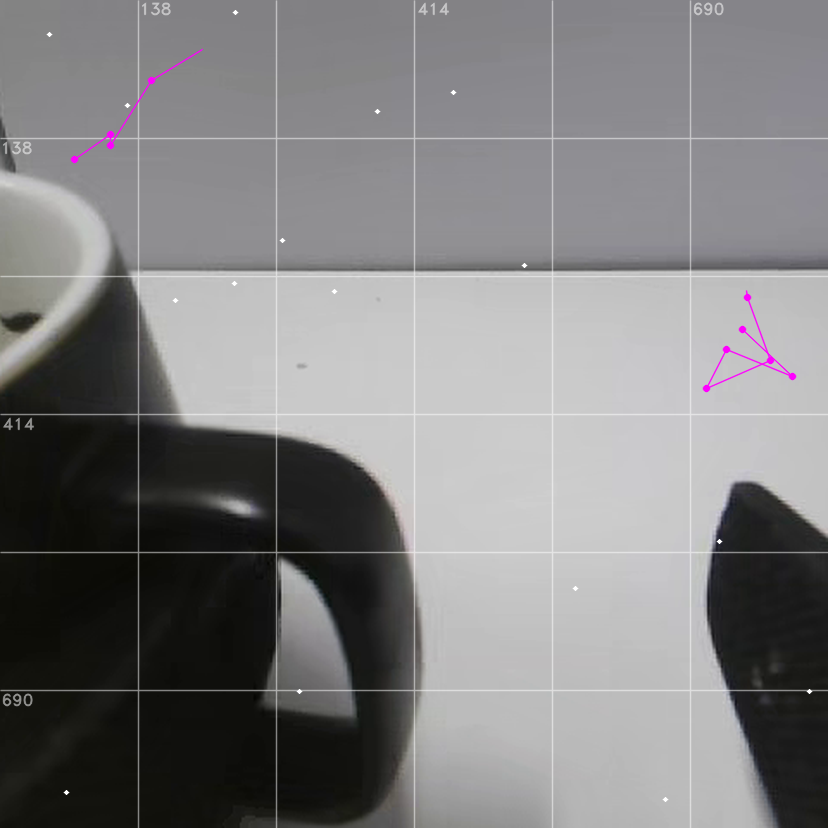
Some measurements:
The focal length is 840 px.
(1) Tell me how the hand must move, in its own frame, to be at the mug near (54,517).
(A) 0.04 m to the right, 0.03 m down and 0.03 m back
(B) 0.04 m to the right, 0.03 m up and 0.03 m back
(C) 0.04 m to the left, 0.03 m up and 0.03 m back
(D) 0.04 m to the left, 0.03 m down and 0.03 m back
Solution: (C)
